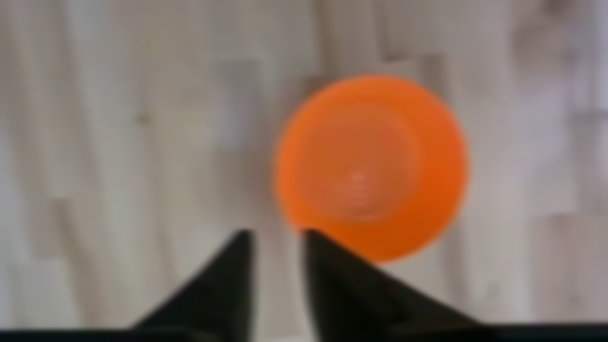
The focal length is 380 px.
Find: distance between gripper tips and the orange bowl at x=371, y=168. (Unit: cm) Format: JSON {"answer_cm": 18.9}
